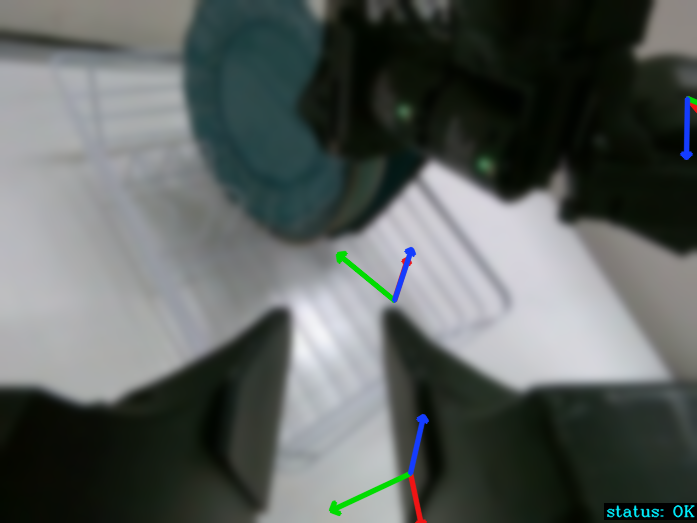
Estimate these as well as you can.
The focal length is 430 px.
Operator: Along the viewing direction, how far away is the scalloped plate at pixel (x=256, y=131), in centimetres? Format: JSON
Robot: {"estimate_cm": 38.6}
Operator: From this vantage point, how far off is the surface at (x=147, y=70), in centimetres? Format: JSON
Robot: {"estimate_cm": 55.5}
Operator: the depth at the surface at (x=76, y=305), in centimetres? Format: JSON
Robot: {"estimate_cm": 37.2}
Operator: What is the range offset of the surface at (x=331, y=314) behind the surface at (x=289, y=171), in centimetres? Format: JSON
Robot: {"estimate_cm": 10.6}
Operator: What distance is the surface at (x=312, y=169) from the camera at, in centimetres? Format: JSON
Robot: {"estimate_cm": 36.5}
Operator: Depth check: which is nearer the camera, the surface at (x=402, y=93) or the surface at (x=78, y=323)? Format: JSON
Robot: {"estimate": "surface at (x=402, y=93)"}
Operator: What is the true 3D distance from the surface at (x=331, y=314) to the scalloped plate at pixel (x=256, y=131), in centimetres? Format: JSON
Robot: {"estimate_cm": 21.2}
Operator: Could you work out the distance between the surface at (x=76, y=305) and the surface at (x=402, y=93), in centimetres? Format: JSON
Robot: {"estimate_cm": 33.2}
